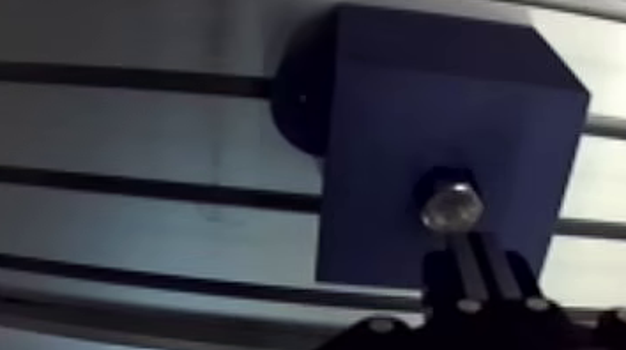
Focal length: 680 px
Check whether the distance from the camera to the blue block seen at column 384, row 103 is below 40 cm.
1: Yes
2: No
1

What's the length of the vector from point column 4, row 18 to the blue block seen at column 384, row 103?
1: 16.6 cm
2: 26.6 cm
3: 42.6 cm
1

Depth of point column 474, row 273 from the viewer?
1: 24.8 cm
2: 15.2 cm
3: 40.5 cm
2

